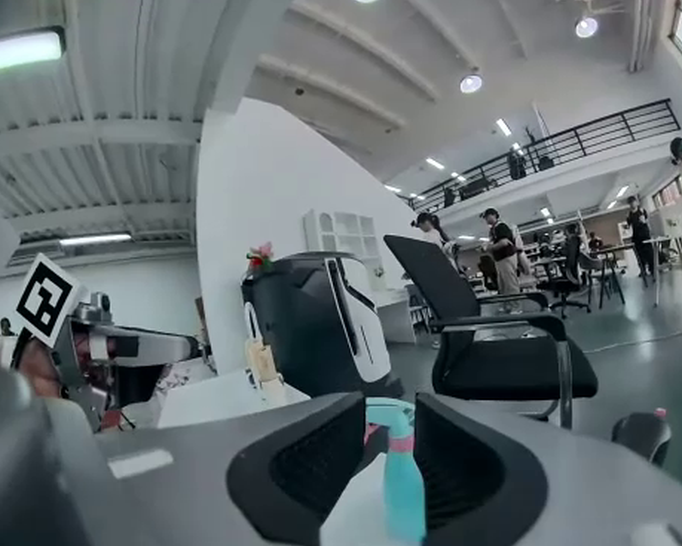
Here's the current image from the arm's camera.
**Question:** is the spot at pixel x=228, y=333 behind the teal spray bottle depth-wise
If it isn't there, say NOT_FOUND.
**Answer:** yes

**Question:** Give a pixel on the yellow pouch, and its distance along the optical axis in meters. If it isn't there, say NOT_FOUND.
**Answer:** NOT_FOUND

